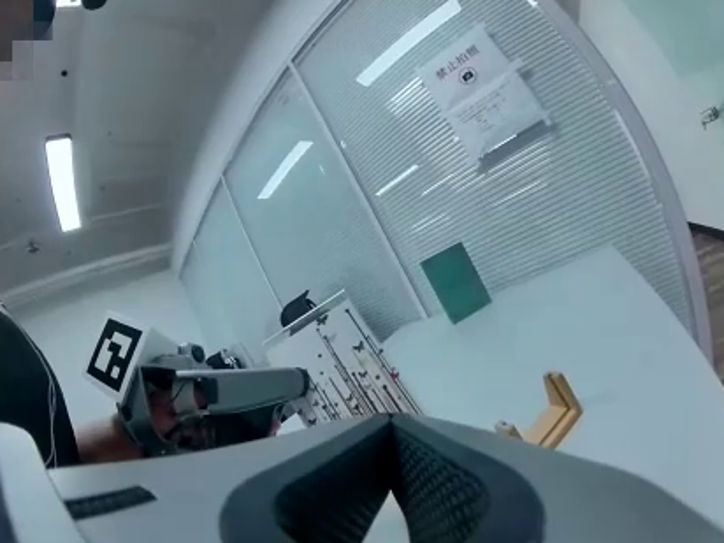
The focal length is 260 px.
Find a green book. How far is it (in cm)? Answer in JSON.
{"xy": [454, 276], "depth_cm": 94.0}
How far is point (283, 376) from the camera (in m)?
0.195
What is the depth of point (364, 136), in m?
1.170
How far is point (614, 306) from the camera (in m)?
0.441
